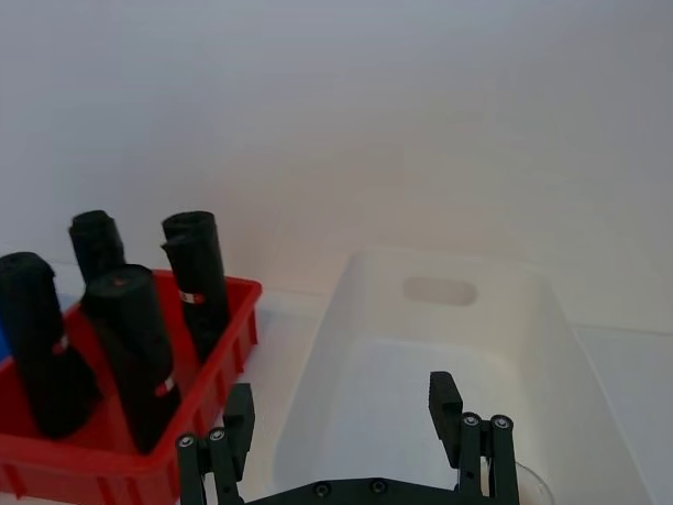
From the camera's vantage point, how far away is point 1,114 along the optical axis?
0.541m

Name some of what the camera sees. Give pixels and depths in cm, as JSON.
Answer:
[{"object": "white box", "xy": [311, 397], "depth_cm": 31.6}]

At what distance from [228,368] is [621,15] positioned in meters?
0.487

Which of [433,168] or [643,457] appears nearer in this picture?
[643,457]

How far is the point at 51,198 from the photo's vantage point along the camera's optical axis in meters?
0.587

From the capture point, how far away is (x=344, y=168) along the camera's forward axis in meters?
0.502

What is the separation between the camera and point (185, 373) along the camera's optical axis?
17.55 inches

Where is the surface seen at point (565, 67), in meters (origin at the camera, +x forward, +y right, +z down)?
(0.419, 0.222, -0.179)

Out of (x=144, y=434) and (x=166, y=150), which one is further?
(x=166, y=150)

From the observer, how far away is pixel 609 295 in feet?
1.686

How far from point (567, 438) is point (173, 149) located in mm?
500

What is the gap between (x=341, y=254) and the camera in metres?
0.554

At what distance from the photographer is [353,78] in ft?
1.496

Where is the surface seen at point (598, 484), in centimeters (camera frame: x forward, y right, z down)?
(26.8, 16.3, 14.4)

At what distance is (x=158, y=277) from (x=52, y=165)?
0.236 m

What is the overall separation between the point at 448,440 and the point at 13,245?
72.3 cm

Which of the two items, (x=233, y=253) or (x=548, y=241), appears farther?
(x=233, y=253)

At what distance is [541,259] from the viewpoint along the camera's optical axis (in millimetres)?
509
